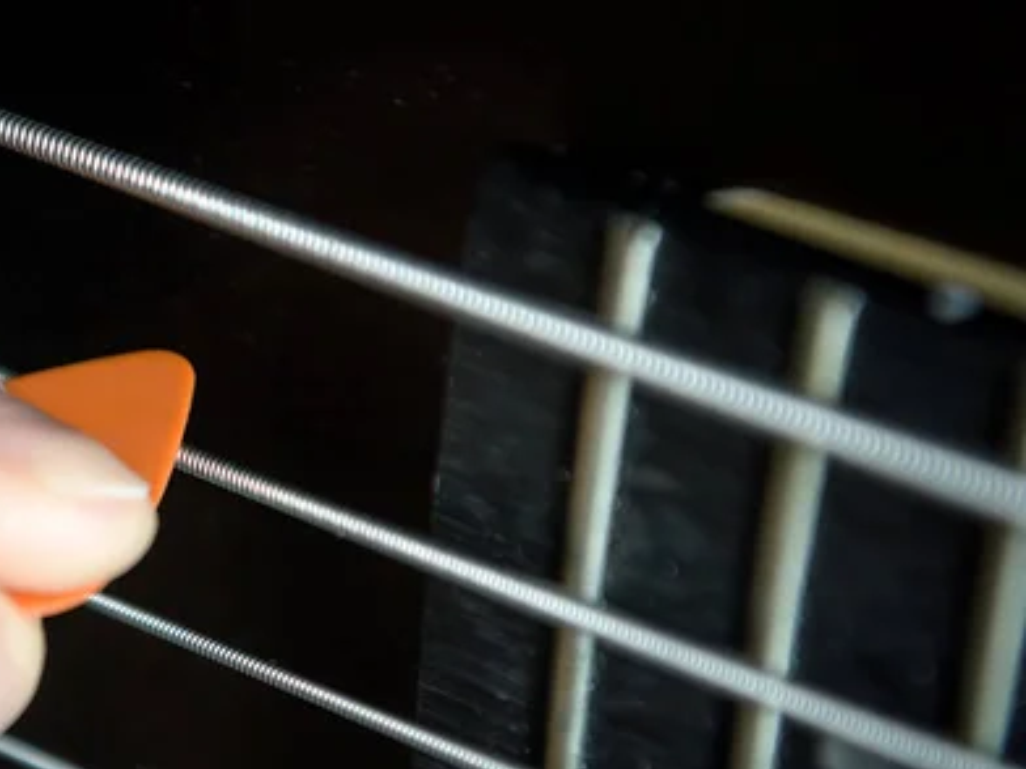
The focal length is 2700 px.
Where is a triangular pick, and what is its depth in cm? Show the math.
Pixel: (119, 422)
Edges: (45, 615), (142, 351)
Apparent size = √((142 − 45)² + (615 − 351)²) = 281 px
Actual size ≈ 2.5 cm
Distance from the camera = focal length × actual size / apparent size = 2700 × 2.5 / 281 = 24.0 cm
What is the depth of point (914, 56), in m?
0.209
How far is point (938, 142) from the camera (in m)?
0.211
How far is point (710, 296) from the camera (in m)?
0.227
